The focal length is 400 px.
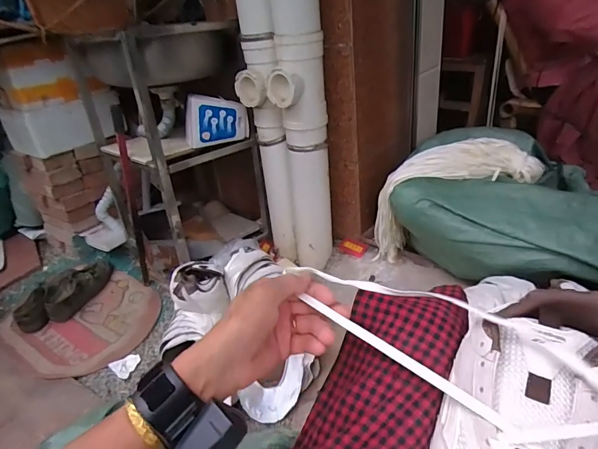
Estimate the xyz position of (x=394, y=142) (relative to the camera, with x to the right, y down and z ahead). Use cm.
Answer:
(27.8, -24.1, 117.0)

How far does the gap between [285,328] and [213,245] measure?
2.888 ft

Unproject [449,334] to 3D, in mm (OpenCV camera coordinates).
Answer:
(138, 101, 368)

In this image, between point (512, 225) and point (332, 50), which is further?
point (332, 50)

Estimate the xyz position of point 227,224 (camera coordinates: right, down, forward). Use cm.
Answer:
(-25.3, 0.1, 142.3)

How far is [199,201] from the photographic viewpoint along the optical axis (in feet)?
5.245

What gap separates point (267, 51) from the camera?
39.83 inches

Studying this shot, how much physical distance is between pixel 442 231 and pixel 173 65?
79.8 cm

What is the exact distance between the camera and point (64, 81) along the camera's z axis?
1.295 metres

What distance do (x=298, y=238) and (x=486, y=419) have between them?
0.956 m

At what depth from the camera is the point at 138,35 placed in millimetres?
936

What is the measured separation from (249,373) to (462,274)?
817 mm

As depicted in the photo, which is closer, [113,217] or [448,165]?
[448,165]

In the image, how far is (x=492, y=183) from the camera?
900mm

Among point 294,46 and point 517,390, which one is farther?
point 294,46

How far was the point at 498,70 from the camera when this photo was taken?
4.184 ft

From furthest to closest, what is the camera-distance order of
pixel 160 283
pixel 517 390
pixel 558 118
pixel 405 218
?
pixel 160 283, pixel 558 118, pixel 405 218, pixel 517 390

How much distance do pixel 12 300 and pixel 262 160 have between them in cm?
103.8

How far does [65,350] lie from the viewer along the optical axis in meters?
1.106

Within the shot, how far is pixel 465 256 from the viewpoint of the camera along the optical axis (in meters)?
0.942

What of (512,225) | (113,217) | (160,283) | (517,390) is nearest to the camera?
(517,390)

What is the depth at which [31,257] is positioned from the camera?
1.553 m

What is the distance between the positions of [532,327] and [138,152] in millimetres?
1193
